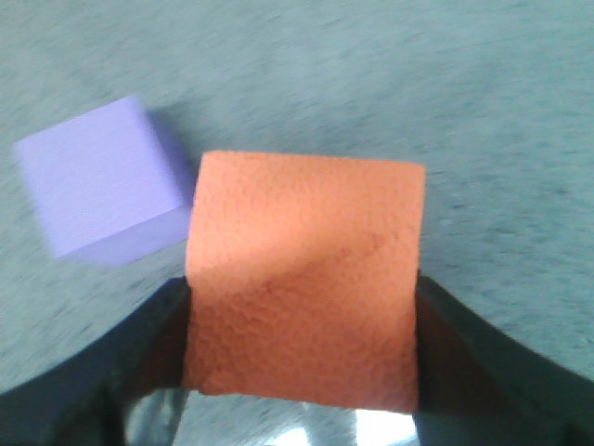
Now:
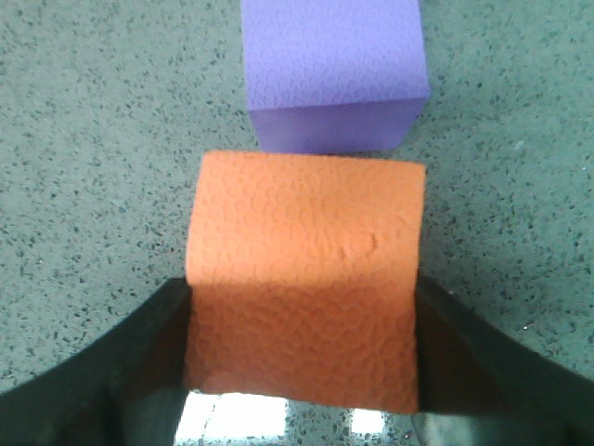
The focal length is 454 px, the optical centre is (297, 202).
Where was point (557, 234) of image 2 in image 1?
hidden
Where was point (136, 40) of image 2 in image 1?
out of view
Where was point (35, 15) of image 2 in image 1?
out of view
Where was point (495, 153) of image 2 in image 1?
hidden
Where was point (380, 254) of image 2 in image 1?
moved
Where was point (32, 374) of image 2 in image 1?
out of view
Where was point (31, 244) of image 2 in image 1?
out of view
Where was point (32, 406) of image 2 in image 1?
on the gripper
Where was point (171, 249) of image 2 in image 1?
hidden
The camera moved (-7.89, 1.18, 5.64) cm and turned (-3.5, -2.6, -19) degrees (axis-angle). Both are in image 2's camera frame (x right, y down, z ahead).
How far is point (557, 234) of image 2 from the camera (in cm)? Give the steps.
Same point in image 1: hidden, so can't triangulate
Estimated depth ≈ 19.8 cm
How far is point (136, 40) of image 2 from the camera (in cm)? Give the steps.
Same point in image 1: out of view, so can't triangulate
Estimated depth ≈ 22.0 cm
